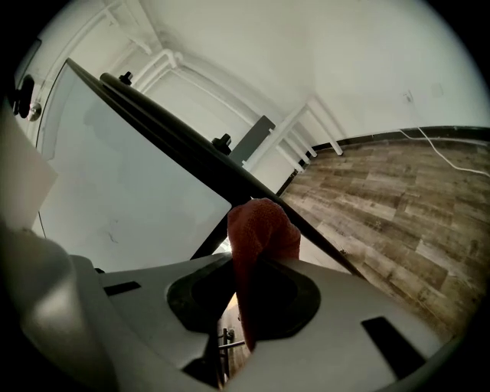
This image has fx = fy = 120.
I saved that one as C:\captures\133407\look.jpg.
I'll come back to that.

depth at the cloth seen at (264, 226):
0.09 m
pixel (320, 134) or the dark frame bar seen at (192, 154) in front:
the dark frame bar seen at (192, 154)
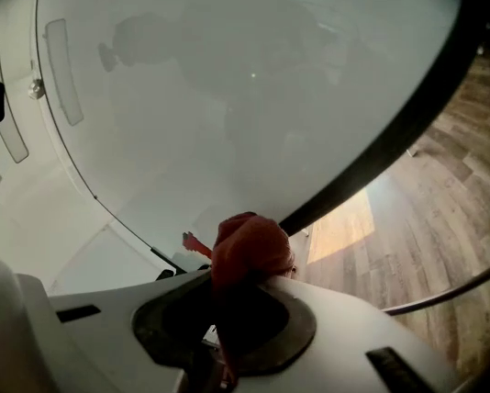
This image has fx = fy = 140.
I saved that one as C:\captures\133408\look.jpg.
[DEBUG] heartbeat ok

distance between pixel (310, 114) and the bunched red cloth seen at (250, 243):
0.09 m
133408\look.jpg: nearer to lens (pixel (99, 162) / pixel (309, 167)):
pixel (309, 167)
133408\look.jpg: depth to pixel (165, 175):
0.17 m
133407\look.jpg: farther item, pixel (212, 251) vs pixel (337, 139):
pixel (337, 139)
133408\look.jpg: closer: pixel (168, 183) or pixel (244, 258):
pixel (244, 258)
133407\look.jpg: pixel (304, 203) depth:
1.31 m
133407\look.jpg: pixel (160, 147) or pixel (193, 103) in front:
pixel (160, 147)
